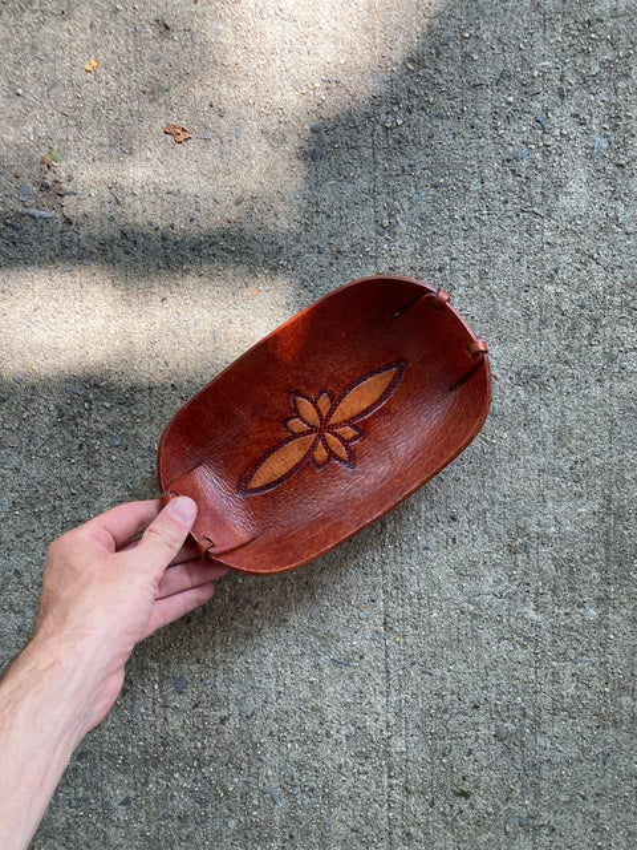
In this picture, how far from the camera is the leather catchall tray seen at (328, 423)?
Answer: about 55.0 centimeters
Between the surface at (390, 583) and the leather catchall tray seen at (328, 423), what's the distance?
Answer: about 11.3 centimeters
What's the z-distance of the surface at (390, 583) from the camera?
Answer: about 55.1 centimeters
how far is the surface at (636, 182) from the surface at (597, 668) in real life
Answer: about 31.9 centimeters
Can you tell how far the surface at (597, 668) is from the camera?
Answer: about 55.1 centimeters
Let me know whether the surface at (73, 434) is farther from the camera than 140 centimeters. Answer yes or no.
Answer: no
